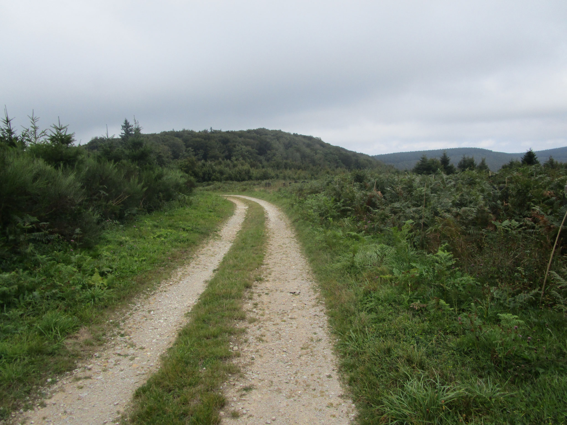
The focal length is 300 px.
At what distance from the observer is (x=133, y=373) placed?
370cm

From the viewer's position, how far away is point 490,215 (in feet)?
21.1

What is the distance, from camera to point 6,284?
4.80 metres

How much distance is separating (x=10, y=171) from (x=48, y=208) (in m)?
1.35

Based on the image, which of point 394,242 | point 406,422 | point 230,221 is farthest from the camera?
point 230,221

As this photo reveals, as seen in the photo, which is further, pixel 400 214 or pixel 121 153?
pixel 121 153

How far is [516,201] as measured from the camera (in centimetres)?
643

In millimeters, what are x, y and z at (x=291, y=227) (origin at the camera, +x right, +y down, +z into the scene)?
(370, 683, 13352)

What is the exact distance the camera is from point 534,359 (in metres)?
3.10

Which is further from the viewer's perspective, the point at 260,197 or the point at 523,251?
the point at 260,197

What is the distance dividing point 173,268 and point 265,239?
4033mm

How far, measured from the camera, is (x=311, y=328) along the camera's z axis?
15.5 ft

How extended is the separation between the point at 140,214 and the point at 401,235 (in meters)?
11.1

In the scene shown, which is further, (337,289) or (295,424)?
(337,289)

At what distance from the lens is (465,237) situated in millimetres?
6133

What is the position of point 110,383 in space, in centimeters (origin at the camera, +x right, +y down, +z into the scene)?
(-206, 204, 352)

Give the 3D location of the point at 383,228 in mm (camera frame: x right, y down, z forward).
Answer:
(3012, 472, 8906)

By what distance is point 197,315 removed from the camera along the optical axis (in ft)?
16.5

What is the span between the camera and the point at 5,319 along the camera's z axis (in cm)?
437

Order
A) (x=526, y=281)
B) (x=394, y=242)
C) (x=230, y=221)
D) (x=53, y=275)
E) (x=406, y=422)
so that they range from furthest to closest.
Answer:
(x=230, y=221) → (x=394, y=242) → (x=53, y=275) → (x=526, y=281) → (x=406, y=422)

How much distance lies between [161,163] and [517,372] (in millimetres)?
26932

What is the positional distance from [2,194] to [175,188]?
1252cm

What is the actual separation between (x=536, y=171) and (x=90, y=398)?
1396 cm
